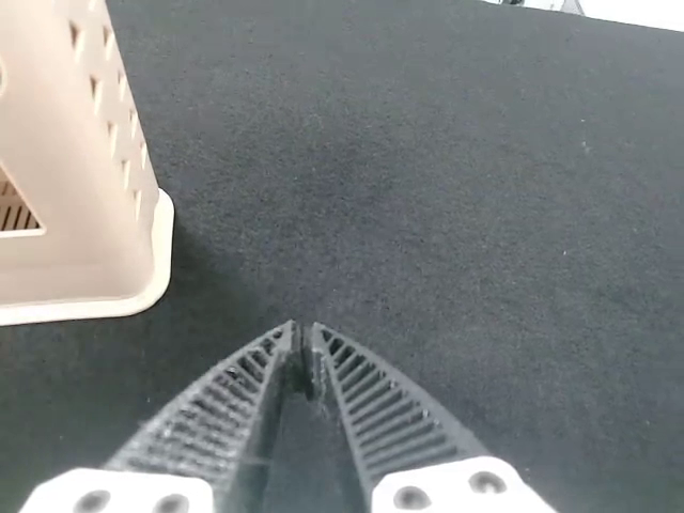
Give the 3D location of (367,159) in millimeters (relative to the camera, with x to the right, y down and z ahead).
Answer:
(17, -49, 263)

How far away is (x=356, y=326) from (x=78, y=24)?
0.142 meters

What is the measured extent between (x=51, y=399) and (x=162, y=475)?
12.9 centimetres

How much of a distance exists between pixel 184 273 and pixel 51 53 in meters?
0.119

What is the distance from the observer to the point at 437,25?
344mm

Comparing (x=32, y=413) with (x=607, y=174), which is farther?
(x=607, y=174)

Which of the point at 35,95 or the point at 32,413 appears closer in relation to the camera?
the point at 35,95

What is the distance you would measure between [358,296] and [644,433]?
4.84 inches

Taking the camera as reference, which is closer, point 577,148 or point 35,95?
point 35,95

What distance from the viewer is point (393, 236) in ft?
0.767

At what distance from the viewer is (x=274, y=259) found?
222 millimetres

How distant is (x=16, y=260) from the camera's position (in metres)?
0.163

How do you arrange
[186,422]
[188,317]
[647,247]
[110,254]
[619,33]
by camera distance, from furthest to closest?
[619,33], [647,247], [188,317], [110,254], [186,422]

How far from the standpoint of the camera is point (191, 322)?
0.660 feet

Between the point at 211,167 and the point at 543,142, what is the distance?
0.187 metres

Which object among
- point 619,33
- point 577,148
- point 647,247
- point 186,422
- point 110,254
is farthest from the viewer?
point 619,33

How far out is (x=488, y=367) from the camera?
0.198m

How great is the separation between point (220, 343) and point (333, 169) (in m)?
0.111

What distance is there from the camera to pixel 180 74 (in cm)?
29.4

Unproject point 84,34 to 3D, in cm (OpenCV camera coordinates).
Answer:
(-6.2, -5.3, 11.9)

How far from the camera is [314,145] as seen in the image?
0.875 ft

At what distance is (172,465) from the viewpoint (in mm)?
84

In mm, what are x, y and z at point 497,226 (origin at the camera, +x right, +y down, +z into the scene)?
(80, -12, 242)
